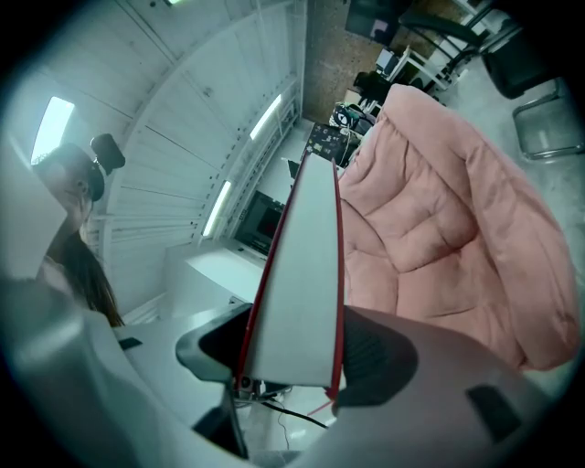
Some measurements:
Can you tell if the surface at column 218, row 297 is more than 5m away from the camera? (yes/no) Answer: no
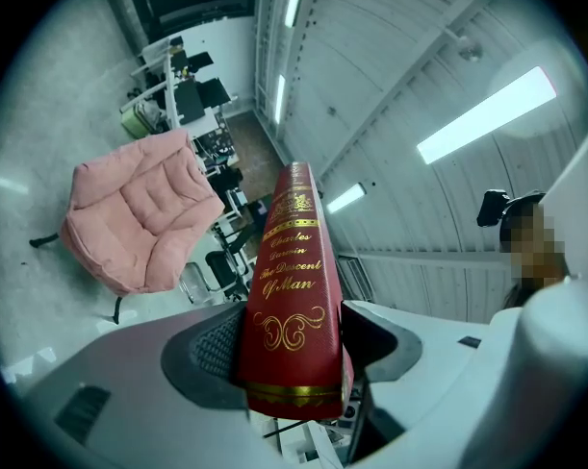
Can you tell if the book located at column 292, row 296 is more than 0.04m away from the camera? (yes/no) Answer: yes
